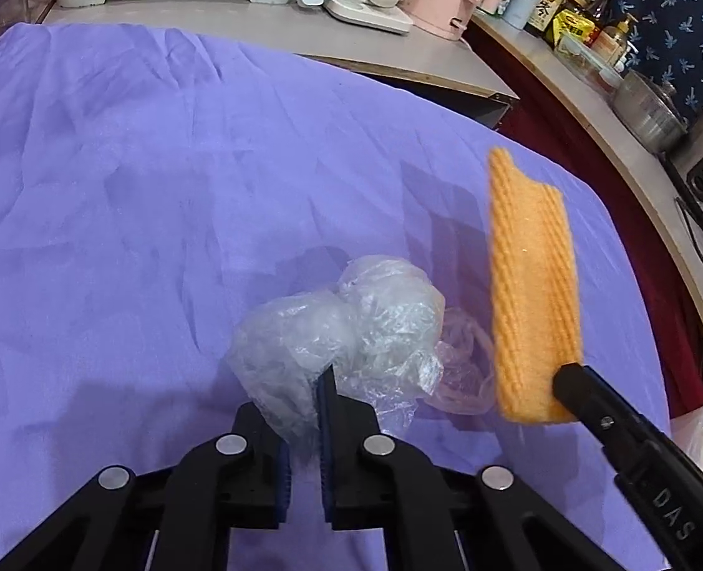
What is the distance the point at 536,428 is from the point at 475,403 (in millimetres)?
51

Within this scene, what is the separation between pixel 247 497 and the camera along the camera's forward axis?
0.205 feet

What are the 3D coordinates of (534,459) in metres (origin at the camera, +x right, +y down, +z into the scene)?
(0.107, 0.099, 0.186)

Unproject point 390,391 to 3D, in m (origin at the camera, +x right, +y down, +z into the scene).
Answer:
(0.011, 0.030, 0.106)

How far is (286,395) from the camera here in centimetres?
9.5

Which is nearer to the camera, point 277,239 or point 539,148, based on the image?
point 277,239

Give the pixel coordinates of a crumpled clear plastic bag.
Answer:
(342, 328)

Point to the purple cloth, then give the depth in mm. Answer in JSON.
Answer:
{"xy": [55, 240], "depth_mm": 137}

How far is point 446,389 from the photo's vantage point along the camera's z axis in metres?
0.183

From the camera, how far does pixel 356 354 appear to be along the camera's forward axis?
0.339 feet

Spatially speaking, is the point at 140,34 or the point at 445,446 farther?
the point at 140,34

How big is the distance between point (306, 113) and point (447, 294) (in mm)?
150

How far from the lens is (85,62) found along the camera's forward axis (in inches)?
7.72

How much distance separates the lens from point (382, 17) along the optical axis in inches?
17.80

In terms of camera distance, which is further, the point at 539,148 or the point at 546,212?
the point at 539,148

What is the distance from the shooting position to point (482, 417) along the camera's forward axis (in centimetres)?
18.5

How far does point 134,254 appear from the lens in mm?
153

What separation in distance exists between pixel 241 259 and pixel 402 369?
0.330 ft
